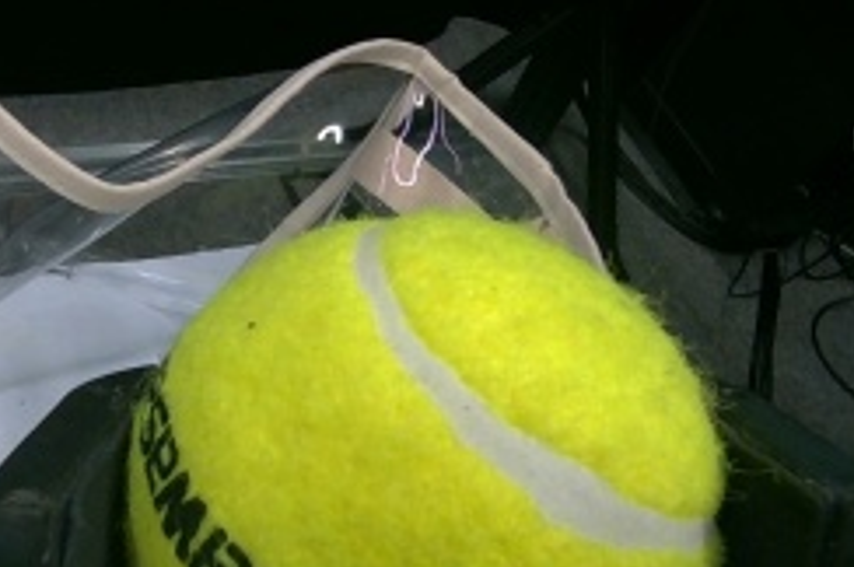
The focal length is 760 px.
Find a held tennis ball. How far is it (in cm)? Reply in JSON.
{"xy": [425, 509], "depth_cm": 6.3}
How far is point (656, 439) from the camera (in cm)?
6.8
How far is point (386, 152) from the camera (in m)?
0.321
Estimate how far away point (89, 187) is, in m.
0.210
